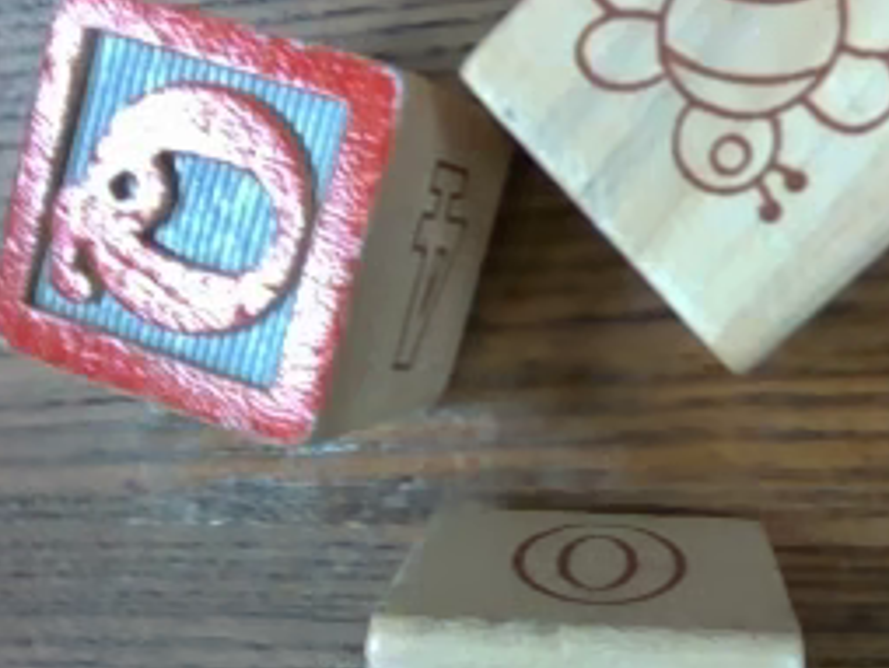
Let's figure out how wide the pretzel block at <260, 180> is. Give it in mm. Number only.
39
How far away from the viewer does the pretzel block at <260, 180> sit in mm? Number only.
84
